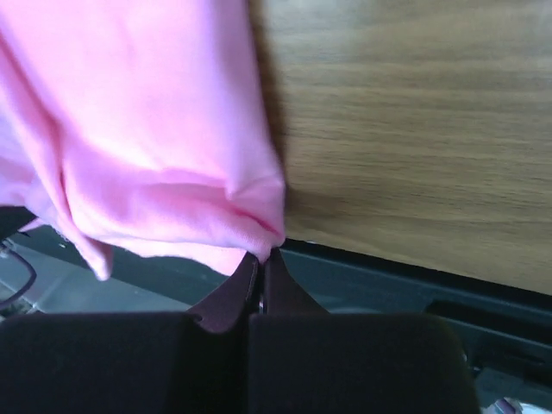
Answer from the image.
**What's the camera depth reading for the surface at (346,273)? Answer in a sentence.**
The surface at (346,273) sits about 17.7cm away.

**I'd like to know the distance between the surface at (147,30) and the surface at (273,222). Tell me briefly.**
Looks like 8.1cm.

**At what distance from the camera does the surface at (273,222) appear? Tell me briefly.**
Roughly 13.8cm.

